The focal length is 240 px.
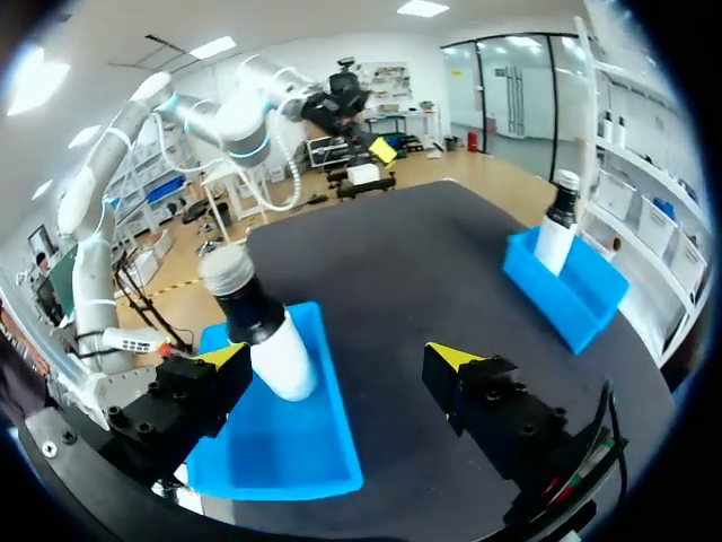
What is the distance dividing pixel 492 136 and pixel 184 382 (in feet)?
15.191

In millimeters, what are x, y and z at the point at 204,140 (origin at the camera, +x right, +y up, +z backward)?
(-339, 294, -437)

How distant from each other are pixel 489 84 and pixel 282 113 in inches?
170.99

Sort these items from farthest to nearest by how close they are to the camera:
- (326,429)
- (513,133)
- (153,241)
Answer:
(513,133)
(153,241)
(326,429)

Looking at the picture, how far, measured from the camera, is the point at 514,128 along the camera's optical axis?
8.541 feet

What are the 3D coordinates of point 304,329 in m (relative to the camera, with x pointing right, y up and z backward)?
(-0.057, -0.085, -0.301)

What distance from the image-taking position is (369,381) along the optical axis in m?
0.273

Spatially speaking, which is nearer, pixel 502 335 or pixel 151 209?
pixel 502 335

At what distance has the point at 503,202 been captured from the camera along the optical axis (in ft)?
6.801

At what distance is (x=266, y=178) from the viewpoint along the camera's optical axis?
3707 millimetres

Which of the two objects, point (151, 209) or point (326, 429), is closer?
point (326, 429)

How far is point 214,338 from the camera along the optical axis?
28.3 cm

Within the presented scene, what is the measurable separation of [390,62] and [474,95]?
1.628 m

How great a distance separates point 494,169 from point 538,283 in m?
3.435

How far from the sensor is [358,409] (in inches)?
9.62

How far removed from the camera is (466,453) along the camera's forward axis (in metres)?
0.172

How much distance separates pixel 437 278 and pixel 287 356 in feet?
0.950

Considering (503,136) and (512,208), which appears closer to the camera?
(512,208)

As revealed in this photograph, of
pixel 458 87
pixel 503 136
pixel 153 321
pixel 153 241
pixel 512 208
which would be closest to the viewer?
pixel 153 321

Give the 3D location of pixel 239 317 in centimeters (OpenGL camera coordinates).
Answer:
(-8.6, -4.3, -17.3)

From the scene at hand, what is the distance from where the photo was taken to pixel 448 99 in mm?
3730

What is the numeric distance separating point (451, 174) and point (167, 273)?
11.868 ft

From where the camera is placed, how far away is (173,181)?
2998mm
